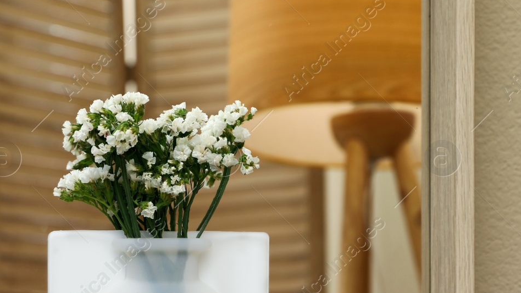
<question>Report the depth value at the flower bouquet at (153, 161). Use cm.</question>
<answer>56 cm</answer>
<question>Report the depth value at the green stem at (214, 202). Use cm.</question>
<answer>60 cm</answer>
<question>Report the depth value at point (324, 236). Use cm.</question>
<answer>62 cm</answer>
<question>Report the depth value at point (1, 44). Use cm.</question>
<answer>60 cm</answer>
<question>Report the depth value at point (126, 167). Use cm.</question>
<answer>56 cm</answer>
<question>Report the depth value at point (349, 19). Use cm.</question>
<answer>63 cm</answer>
